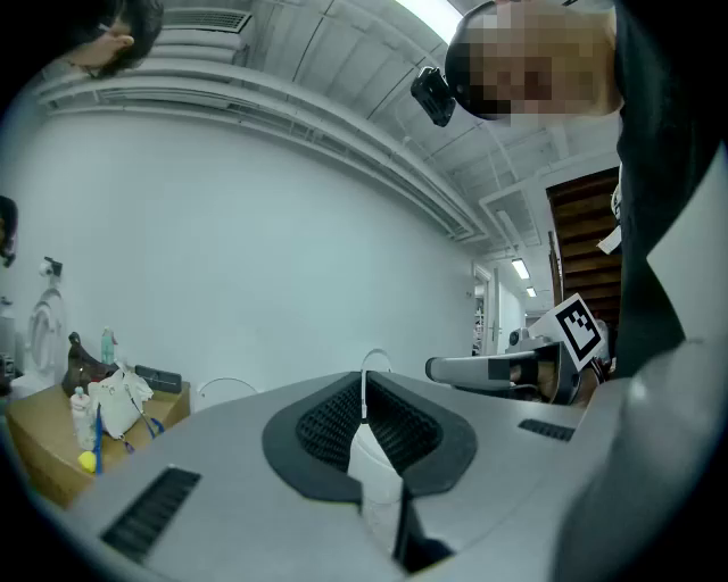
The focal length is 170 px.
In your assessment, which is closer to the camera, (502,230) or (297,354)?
(297,354)

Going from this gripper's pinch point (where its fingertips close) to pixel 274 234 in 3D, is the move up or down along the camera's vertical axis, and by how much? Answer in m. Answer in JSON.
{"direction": "up", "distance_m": 0.433}

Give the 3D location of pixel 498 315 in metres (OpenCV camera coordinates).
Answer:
(2.163, 0.429, 2.325)

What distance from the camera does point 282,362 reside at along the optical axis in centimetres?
103.4

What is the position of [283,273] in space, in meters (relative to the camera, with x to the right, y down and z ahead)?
(-0.543, -0.105, 1.111)

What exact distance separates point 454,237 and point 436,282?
783 mm

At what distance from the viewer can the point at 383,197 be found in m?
1.68

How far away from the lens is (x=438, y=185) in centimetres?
143.8

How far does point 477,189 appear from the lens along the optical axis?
1644mm

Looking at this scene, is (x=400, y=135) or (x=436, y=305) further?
(x=436, y=305)

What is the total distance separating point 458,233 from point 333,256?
1.77 meters

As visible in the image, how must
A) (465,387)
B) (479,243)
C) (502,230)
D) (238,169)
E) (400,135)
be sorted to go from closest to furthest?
(465,387) → (238,169) → (400,135) → (502,230) → (479,243)

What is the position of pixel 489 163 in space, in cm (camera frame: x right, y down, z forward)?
(129.4, -129.1, 129.5)

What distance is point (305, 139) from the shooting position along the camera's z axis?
118.1cm

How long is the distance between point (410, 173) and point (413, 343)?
1658mm

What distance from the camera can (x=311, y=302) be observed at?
118.4 centimetres

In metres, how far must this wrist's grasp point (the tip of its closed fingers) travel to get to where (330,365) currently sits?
1.23

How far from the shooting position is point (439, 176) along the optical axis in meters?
1.41

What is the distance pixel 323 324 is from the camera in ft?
3.98

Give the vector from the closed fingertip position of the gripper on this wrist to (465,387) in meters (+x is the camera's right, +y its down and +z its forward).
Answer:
(0.070, 0.022, 0.000)

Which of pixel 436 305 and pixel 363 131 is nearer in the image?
pixel 363 131

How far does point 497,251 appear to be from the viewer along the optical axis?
2.45 meters

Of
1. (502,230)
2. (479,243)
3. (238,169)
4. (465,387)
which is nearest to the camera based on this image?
(465,387)

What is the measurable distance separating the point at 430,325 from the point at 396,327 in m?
0.50

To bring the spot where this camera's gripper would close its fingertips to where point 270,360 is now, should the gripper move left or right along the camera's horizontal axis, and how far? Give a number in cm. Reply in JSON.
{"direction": "left", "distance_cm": 61.4}

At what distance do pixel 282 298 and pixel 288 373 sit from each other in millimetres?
512

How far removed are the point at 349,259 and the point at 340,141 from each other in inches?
43.87
